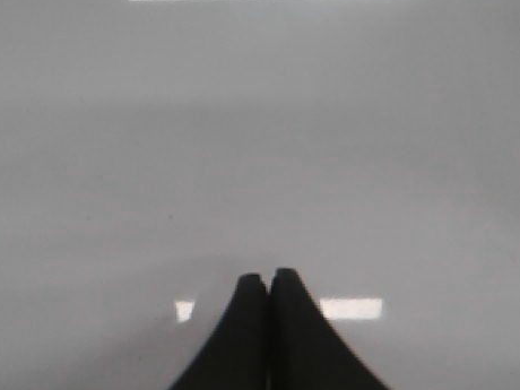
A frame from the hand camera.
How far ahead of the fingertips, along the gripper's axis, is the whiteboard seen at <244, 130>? 6.1 centimetres
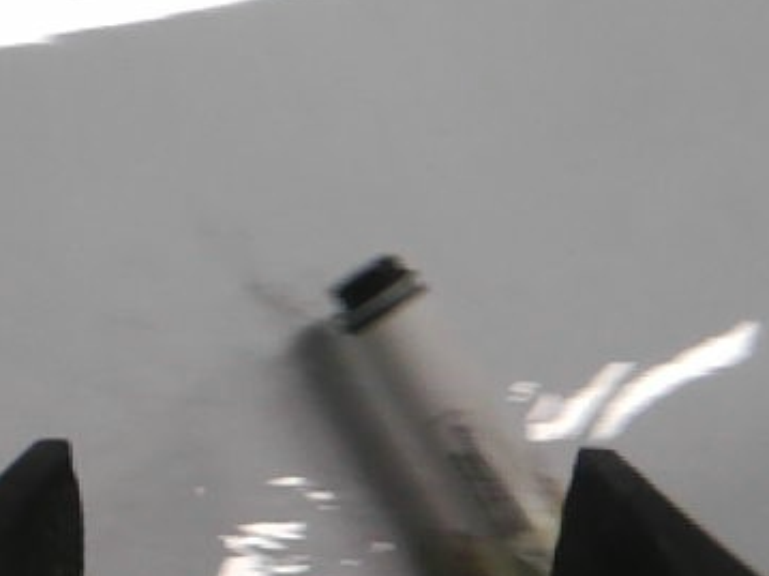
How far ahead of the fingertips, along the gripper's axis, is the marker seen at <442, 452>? 6.5 centimetres
